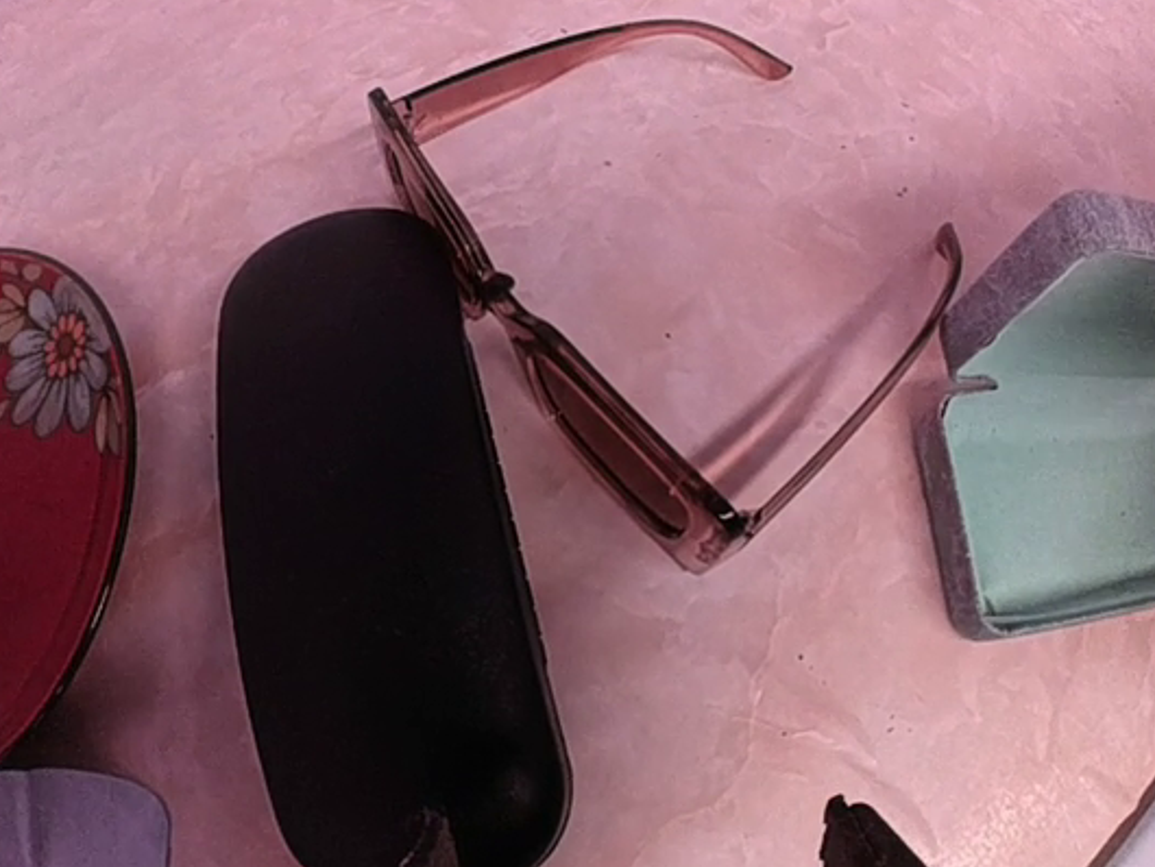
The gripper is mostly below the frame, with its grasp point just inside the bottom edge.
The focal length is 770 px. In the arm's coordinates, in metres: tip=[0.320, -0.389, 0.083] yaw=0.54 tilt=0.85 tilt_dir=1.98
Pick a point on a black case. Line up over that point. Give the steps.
Black case: pixel (391, 648)
Where the gripper would land: (597, 813)
Gap right in the image ~ -0.042 m
Gap up in the image ~ 0.032 m
Image right, in the arm's axes = (cos(yaw), sin(yaw)) = (cos(0.54), sin(0.54)) = (0.858, 0.514)
Image up, in the arm's axes = (-sin(yaw), cos(yaw)) = (-0.514, 0.858)
Move = gap right * image right + gap up * image up = -0.042 * (0.858, 0.514) + 0.032 * (-0.514, 0.858) = (-0.052, 0.006) m
Target = tip + move = (0.320, -0.389) + (-0.052, 0.006) = (0.268, -0.383) m
Length of the move = sqrt((-0.052)**2 + 0.006**2) = 0.052 m
Lined up before the move (within 0.02 m)? 0.052 >= 0.02, so no
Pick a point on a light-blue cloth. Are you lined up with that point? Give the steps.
Light-blue cloth: pixel (51, 857)
Where the gripper would land: (597, 813)
Gap right in the image ~ -0.138 m
Gap up in the image ~ -0.024 m
Image right, in the arm's axes = (cos(yaw), sin(yaw)) = (cos(0.54), sin(0.54)) = (0.858, 0.514)
Image up, in the arm's axes = (-sin(yaw), cos(yaw)) = (-0.514, 0.858)
Move = gap right * image right + gap up * image up = -0.138 * (0.858, 0.514) + (-0.024) * (-0.514, 0.858) = (-0.106, -0.092) m
Target = tip + move = (0.320, -0.389) + (-0.106, -0.092) = (0.214, -0.481) m
Length of the move = sqrt((-0.106)**2 + (-0.092)**2) = 0.140 m
Lined up (within 0.02 m)? 0.140 >= 0.02, so no
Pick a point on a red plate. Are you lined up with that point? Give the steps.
Red plate: pixel (31, 377)
Where the gripper would land: (597, 813)
Gap right in the image ~ -0.162 m
Gap up in the image ~ 0.102 m
Image right, in the arm's axes = (cos(yaw), sin(yaw)) = (cos(0.54), sin(0.54)) = (0.858, 0.514)
Image up, in the arm's axes = (-sin(yaw), cos(yaw)) = (-0.514, 0.858)
Move = gap right * image right + gap up * image up = -0.162 * (0.858, 0.514) + 0.102 * (-0.514, 0.858) = (-0.191, 0.004) m
Target = tip + move = (0.320, -0.389) + (-0.191, 0.004) = (0.129, -0.385) m
Length of the move = sqrt((-0.191)**2 + 0.004**2) = 0.191 m
Lined up (within 0.02 m)? 0.191 >= 0.02, so no
